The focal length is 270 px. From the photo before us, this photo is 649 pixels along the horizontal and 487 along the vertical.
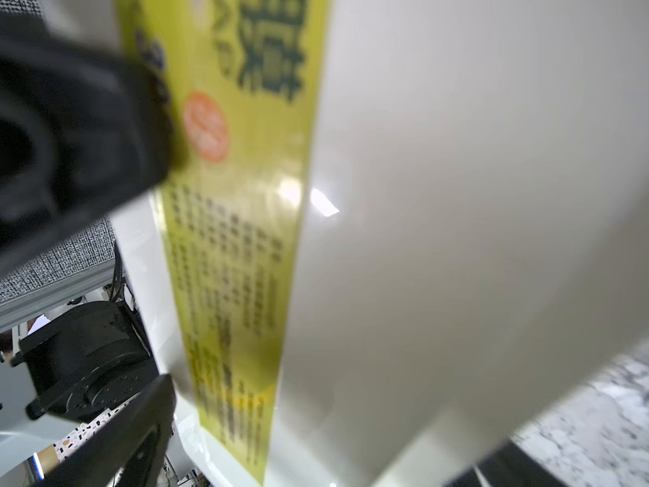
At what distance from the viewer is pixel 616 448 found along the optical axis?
10.6 centimetres

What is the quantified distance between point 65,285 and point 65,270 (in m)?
0.03

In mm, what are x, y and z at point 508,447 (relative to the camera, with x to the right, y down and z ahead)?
(43, 44, 69)

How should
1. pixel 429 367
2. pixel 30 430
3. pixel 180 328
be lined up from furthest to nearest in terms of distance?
1. pixel 30 430
2. pixel 180 328
3. pixel 429 367

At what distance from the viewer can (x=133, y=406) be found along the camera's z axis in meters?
0.07

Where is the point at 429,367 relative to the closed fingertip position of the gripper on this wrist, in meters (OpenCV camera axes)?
(0.028, -0.026, -0.040)

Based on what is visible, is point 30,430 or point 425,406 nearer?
point 425,406

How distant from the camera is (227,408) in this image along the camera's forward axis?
8.6 centimetres

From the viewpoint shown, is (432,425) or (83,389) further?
(83,389)

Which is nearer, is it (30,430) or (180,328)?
(180,328)

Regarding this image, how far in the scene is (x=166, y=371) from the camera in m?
0.09

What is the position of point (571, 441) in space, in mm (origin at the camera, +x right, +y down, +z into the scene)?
(94, 71, 114)

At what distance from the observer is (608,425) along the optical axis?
0.10 metres

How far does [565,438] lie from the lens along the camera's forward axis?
0.12 m

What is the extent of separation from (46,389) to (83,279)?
0.42 m

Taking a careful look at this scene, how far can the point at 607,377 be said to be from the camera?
9.9 centimetres

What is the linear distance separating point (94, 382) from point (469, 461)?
0.28 metres

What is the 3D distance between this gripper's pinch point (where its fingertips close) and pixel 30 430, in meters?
0.25

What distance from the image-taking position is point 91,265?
0.52 meters

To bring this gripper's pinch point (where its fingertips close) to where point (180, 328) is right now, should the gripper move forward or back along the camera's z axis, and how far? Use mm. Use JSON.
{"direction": "back", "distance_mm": 19}

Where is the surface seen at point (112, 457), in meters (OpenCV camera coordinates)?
(-0.051, 0.047, 0.062)

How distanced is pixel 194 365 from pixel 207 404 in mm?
17

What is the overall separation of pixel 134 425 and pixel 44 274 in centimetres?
62.6

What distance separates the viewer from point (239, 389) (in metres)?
0.08

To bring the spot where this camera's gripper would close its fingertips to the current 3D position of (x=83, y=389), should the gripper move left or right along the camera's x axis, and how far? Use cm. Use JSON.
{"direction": "left", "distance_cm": 19.1}

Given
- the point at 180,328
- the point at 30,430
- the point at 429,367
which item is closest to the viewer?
the point at 429,367

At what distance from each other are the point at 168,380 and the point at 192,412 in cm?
1.9
